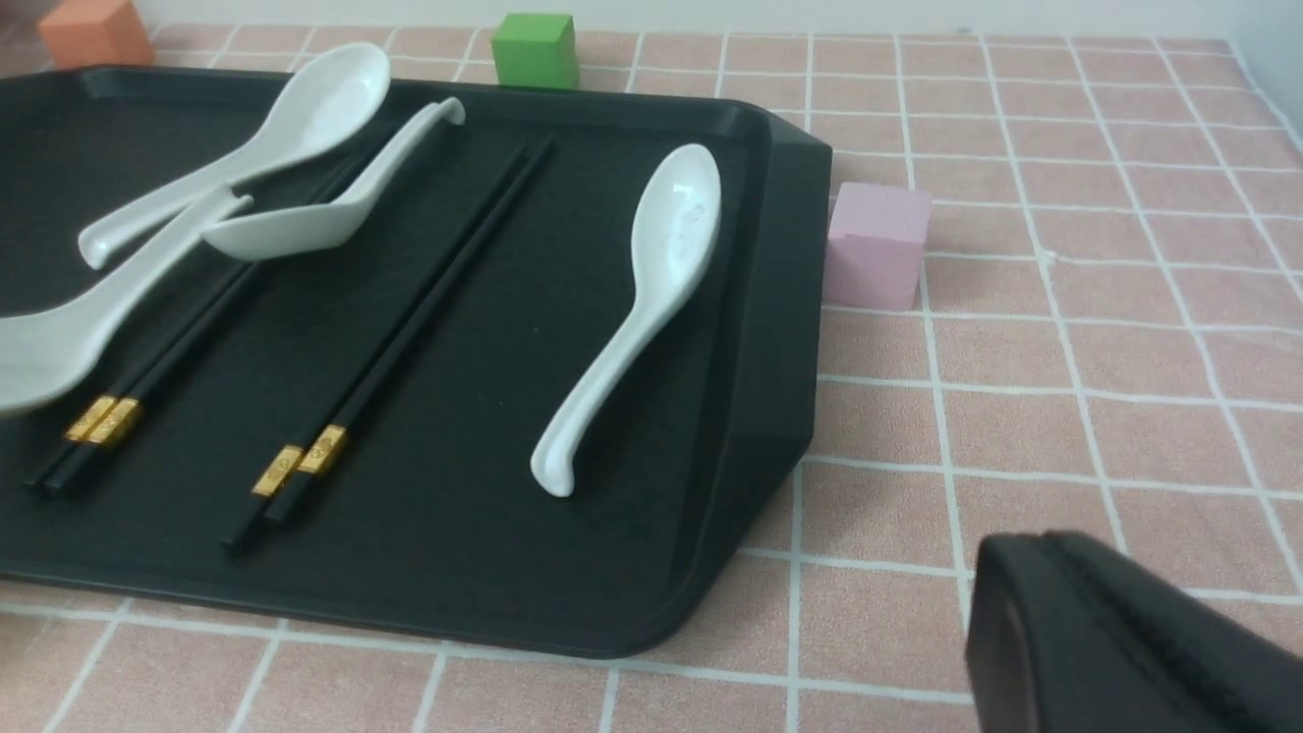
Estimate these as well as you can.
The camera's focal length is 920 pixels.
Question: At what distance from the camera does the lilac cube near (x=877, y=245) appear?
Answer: 36.0 cm.

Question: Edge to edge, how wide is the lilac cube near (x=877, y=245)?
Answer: 3.7 cm.

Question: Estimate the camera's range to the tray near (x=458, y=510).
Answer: 30.3 cm.

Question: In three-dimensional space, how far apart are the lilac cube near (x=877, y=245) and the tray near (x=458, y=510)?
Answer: 18.8 cm.

